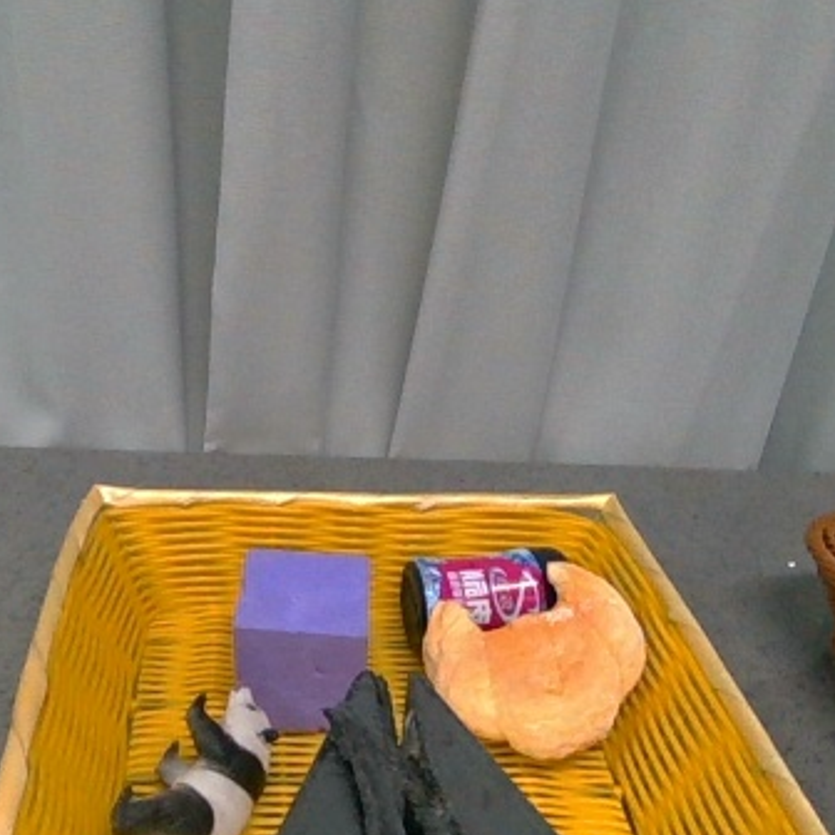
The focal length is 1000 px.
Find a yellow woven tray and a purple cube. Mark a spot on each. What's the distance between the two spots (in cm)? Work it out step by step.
Yellow woven tray: pixel (687, 811), depth ≈ 39.2 cm
Purple cube: pixel (304, 600), depth ≈ 42.7 cm
Offset in the image plane ≈ 17.2 cm
Depth offset = 42.7 − 39.2 = 3.5 cm
Straight-line distance = √(offset in the image plane² + depth offset²) = √(17.2² + 3.5²) = 17.6 cm
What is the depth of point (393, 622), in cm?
51.4
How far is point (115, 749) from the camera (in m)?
0.421
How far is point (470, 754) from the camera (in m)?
0.084
